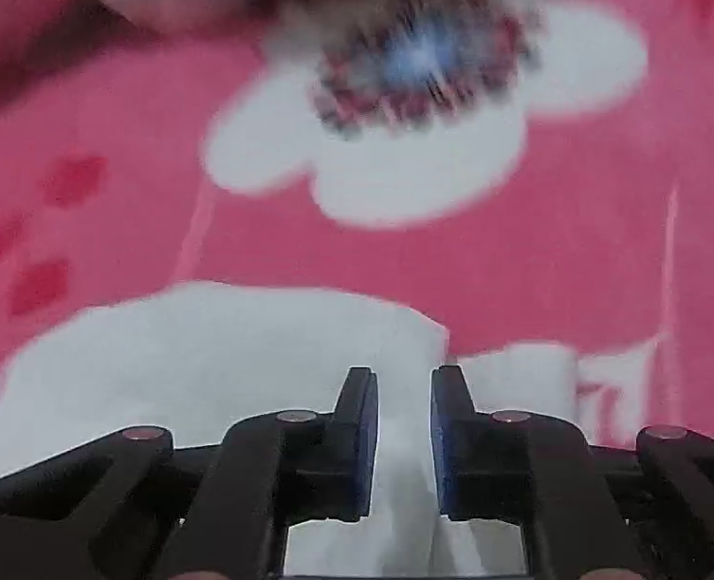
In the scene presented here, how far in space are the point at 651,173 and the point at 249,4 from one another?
31.7cm

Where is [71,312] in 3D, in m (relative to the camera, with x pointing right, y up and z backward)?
(-0.142, -0.014, -0.334)

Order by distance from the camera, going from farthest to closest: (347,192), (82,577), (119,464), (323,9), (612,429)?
(323,9), (347,192), (612,429), (119,464), (82,577)

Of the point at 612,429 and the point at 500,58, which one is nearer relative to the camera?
the point at 612,429

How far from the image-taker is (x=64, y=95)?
515 mm

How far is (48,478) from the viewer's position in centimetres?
7.8

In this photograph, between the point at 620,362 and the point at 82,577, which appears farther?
the point at 620,362

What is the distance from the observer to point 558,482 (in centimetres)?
7.7

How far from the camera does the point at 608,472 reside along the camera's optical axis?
0.082 metres

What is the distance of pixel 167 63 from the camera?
0.481 m

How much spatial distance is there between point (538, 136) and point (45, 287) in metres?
0.262

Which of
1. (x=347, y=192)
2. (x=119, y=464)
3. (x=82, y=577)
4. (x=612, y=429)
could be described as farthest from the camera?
(x=347, y=192)

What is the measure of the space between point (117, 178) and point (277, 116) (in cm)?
10.6

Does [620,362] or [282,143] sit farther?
[282,143]

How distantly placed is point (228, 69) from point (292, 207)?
16.6cm

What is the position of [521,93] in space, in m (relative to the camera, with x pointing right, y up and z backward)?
(0.078, 0.093, -0.323)

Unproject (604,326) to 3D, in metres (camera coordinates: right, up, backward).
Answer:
(0.080, -0.013, -0.220)

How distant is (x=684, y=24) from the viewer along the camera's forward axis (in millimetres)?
317

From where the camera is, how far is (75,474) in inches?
3.17

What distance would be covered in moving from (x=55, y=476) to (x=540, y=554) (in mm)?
56

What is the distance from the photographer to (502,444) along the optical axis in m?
0.094

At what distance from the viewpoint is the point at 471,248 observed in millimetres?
265

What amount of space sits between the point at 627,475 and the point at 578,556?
0.075 ft
